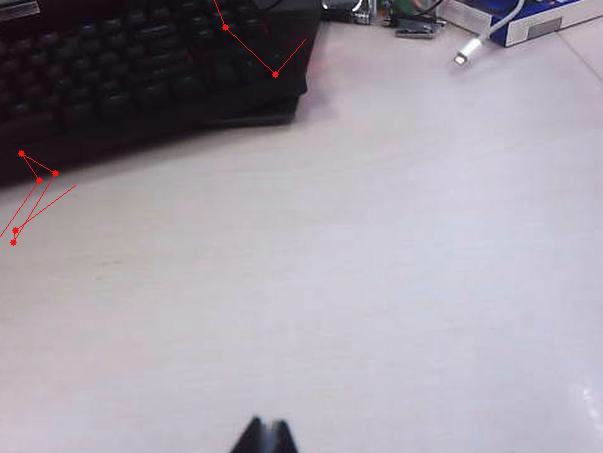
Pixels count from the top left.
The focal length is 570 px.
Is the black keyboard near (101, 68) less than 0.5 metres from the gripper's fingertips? Yep.
